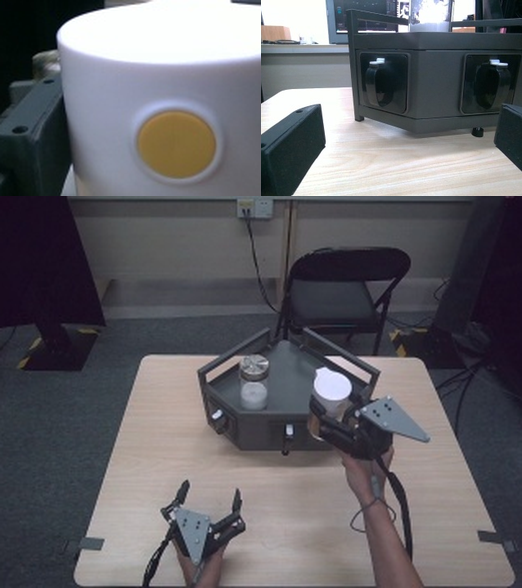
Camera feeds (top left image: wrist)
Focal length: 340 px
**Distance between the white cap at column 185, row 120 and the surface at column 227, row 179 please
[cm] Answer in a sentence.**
The estimated distance from the surface at column 227, row 179 to the white cap at column 185, row 120 is 1.6 centimeters.

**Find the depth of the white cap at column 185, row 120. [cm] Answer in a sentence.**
The camera is separated from the white cap at column 185, row 120 by 6.4 centimeters.

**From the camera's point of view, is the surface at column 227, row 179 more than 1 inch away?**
Yep

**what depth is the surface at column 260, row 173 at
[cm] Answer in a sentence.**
Along the camera's viewing axis, the surface at column 260, row 173 is 7.1 centimeters out.

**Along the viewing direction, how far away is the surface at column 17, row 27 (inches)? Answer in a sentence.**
Along the camera's viewing axis, the surface at column 17, row 27 is 62.7 inches out.

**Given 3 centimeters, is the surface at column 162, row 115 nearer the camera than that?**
Nope

